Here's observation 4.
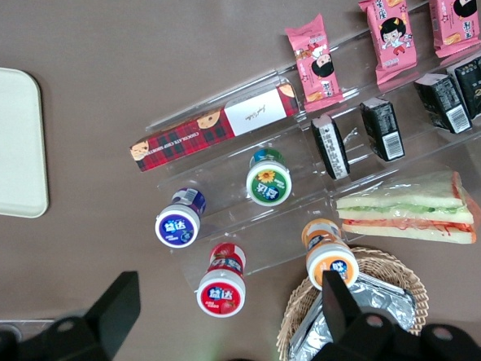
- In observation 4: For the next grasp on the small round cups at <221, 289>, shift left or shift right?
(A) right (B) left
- B
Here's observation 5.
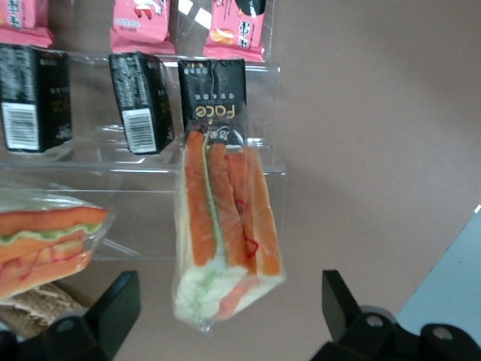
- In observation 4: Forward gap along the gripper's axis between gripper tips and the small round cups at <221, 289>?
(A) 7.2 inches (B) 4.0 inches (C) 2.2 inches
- A
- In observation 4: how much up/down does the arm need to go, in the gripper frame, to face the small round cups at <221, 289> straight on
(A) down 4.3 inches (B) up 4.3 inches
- A
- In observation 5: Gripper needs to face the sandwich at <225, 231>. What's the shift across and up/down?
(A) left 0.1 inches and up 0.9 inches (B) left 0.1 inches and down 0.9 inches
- A
